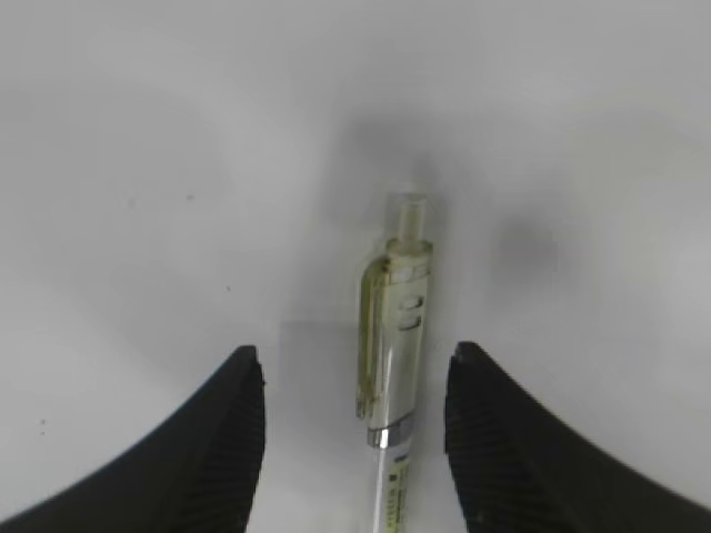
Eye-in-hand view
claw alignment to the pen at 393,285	right: 1.0 cm; up: 1.4 cm
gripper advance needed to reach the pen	0.8 cm
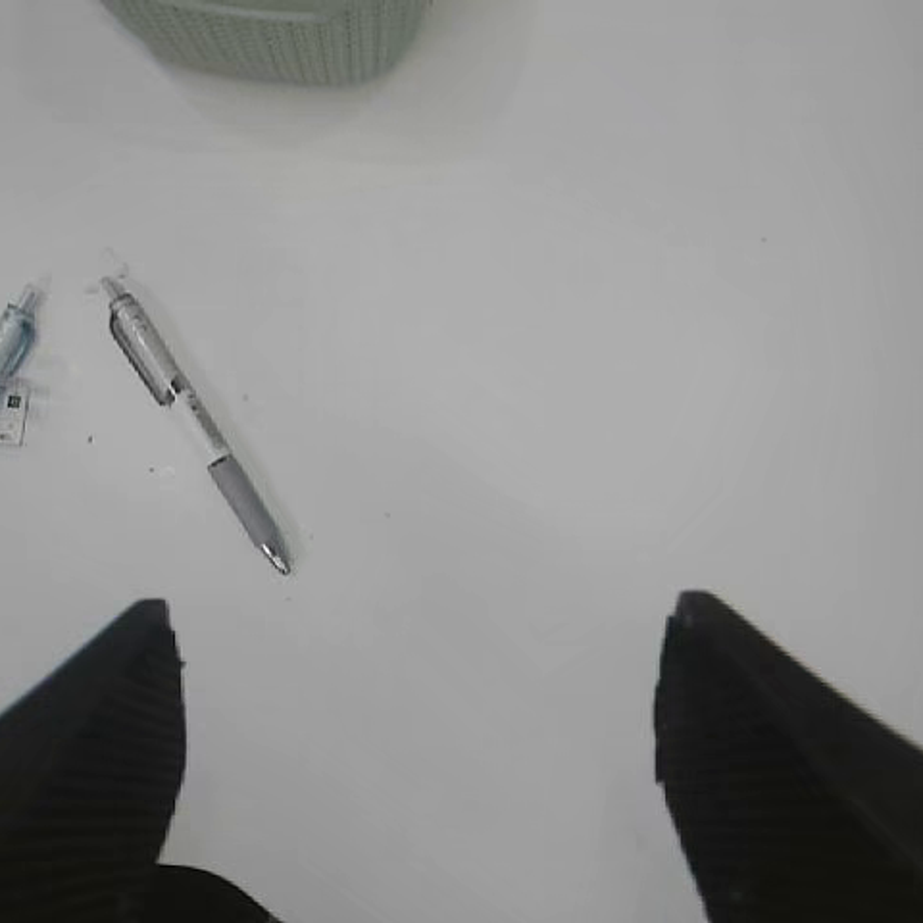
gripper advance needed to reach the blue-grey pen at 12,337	29.0 cm
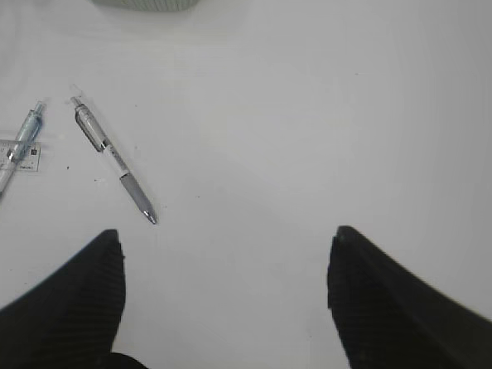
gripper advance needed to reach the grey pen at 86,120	28.3 cm
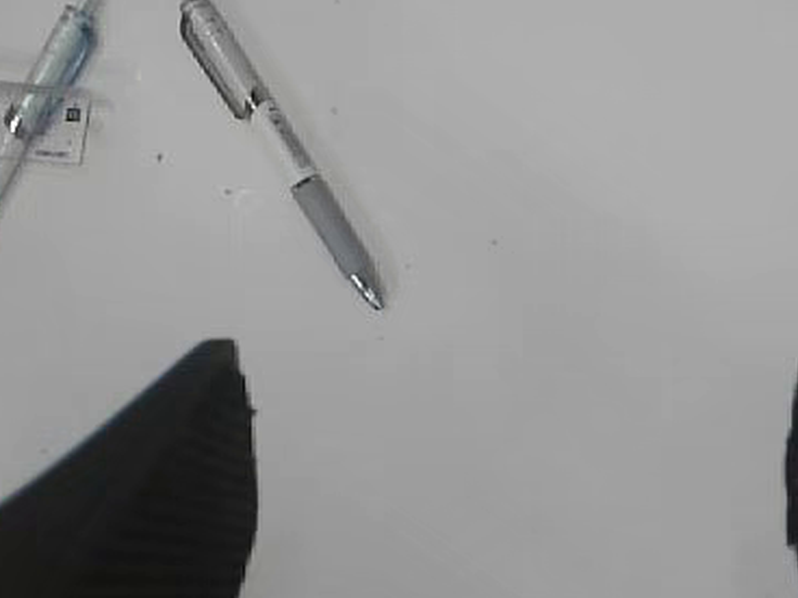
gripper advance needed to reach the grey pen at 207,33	28.9 cm
